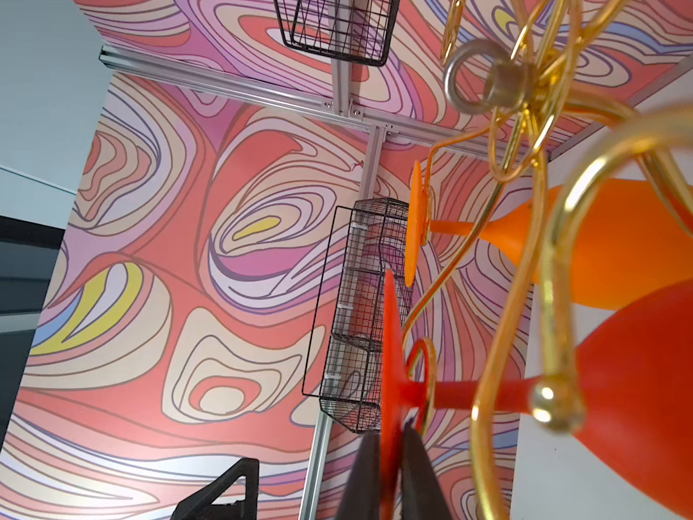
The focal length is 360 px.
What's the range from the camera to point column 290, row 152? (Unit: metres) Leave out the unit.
0.770
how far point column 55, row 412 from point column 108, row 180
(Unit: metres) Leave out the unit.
0.417
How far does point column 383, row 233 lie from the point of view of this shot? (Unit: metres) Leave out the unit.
0.736
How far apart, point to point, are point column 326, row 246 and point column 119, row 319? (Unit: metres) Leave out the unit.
0.415
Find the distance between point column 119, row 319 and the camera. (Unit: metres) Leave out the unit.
0.747
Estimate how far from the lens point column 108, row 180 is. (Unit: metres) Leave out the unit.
0.770
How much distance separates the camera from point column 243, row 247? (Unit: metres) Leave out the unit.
0.754
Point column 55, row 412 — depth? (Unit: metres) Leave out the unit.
0.734
